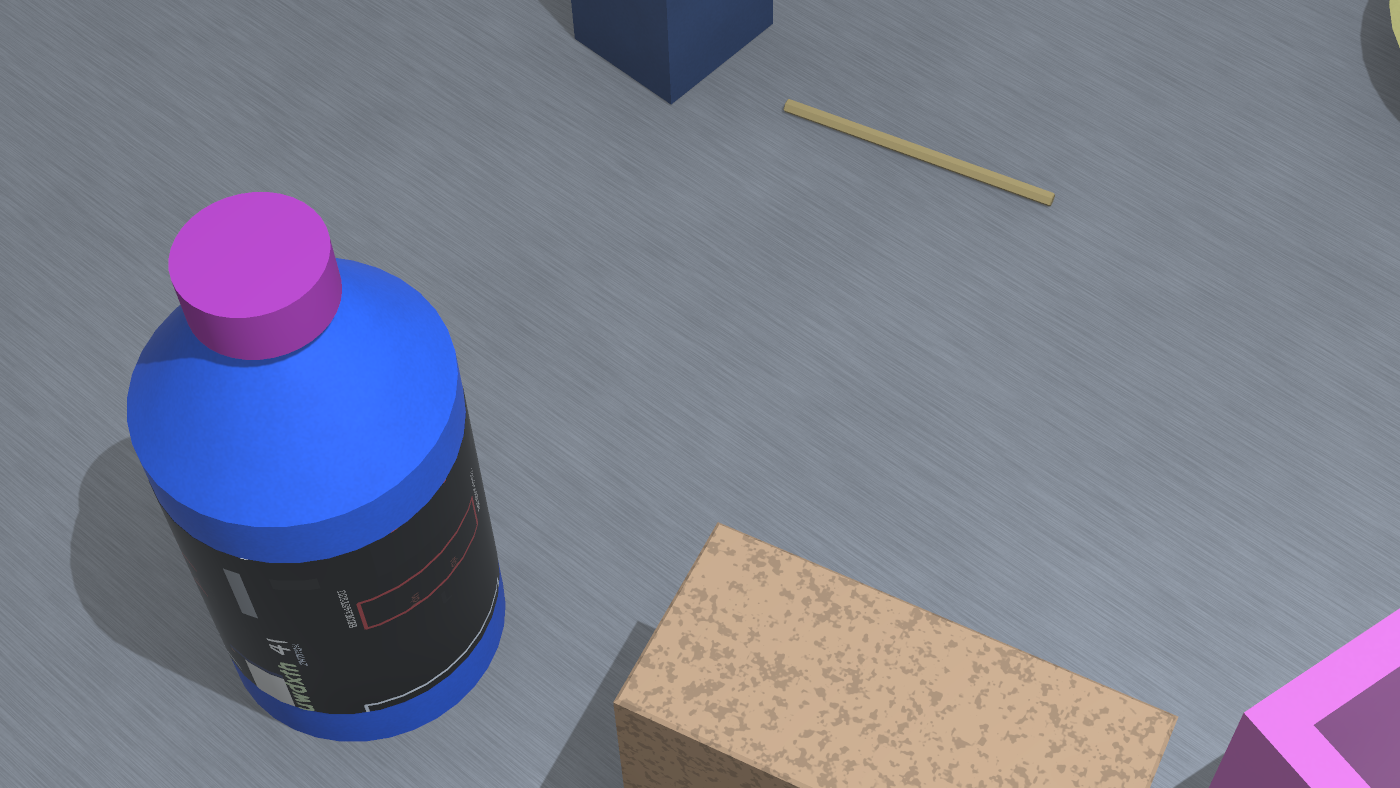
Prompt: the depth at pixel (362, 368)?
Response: 385 millimetres

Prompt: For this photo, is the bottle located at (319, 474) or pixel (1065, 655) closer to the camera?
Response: the bottle located at (319, 474)

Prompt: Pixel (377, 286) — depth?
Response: 402 millimetres

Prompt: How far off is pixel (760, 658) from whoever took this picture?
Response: 396 millimetres

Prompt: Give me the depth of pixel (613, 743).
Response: 465 millimetres

